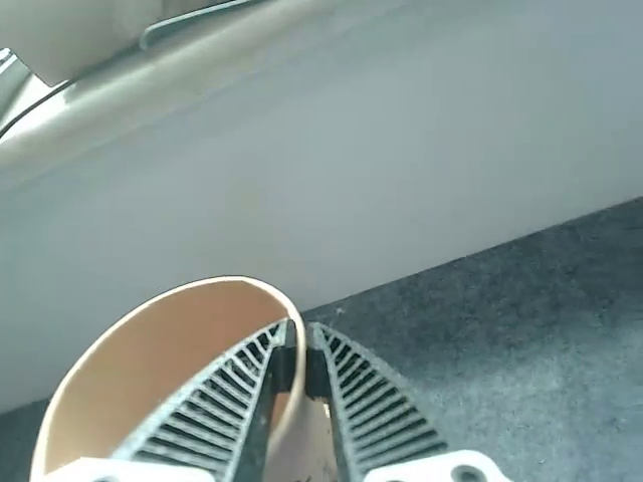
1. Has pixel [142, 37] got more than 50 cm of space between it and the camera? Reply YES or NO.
NO.
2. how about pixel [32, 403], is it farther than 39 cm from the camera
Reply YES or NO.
YES.
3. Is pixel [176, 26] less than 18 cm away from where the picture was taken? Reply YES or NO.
NO.
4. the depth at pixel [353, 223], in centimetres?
~36.1 cm.
